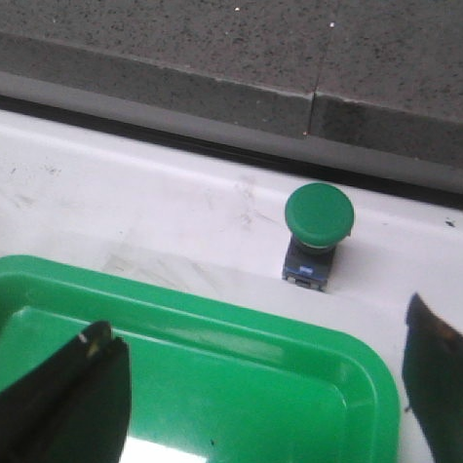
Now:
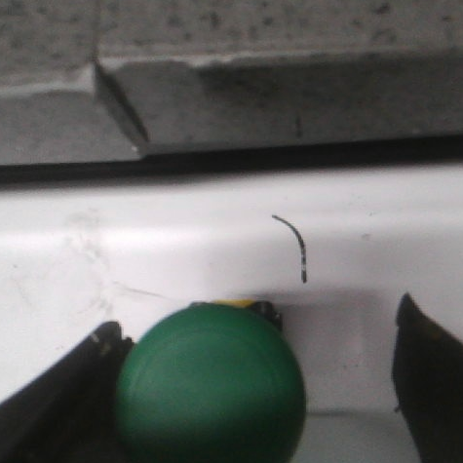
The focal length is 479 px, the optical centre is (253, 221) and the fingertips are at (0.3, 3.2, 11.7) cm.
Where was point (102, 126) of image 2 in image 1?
[303, 116]
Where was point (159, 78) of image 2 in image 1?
[330, 103]
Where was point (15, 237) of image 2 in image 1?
[211, 177]
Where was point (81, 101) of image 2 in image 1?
[304, 104]
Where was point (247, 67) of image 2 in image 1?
[361, 106]
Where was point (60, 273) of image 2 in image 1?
[229, 198]
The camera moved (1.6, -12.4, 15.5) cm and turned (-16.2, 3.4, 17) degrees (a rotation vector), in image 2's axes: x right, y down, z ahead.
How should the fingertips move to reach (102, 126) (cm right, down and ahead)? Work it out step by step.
Same point in image 1: (303, 116)
Lens distortion: small
Corrected for the turn = (303, 116) rotated by (16.2, -3.4, -17) degrees = (221, -45)
Parallax in y = -45 − 126 = -171 px
Pixels from centre = -45 − 221 = -266 px
Depth = (focal length × move down − pixels from centre × move ahead) ÷ parallax = (479 × (-12.4) − (-266) × 15.5) ÷ (-171) = (-5939.6 − (-4123)) ÷ (-171) = -1816.6 ÷ (-171) = 10.6 cm
Right of the camera = (x − centre x) × depth ÷ focal length = (102 − 253) × 10.6 ÷ 479 = -3.3 cm
Down from the camera = (y − centre y) × depth ÷ focal length = (126 − 221) × 10.6 ÷ 479 = -2.1 cm
Offset = (right, down, depth) − fingertips = (-3.3, -2.1, 10.6) − (0.3, 3.2, 11.7) = (-3.6, -5.3, -1.1) cm
Between the fingers? no
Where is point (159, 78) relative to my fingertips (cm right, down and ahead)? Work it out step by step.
Same point in image 1: (330, 103)
Lens distortion: small
Corrected for the turn = (330, 103) rotated by (16.2, -3.4, -17) degrees = (245, -69)
Parallax in y = -69 − 78 = -147 px
Pixels from centre = -69 − 221 = -290 px
Depth = (focal length × move down − pixels from centre × move ahead) ÷ parallax = (479 × (-12.4) − (-290) × 15.5) ÷ (-147) = (-5939.6 − (-4495)) ÷ (-147) = -1444.6 ÷ (-147) = 9.8 cm
Right of the camera = (x − centre x) × depth ÷ focal length = (159 − 253) × 9.8 ÷ 479 = -1.9 cm
Down from the camera = (y − centre y) × depth ÷ focal length = (78 − 221) × 9.8 ÷ 479 = -2.9 cm
Offset = (right, down, depth) − fingertips = (-1.9, -2.9, 9.8) − (0.3, 3.2, 11.7) = (-2.2, -6.1, -1.9) cm
Between the fingers? no
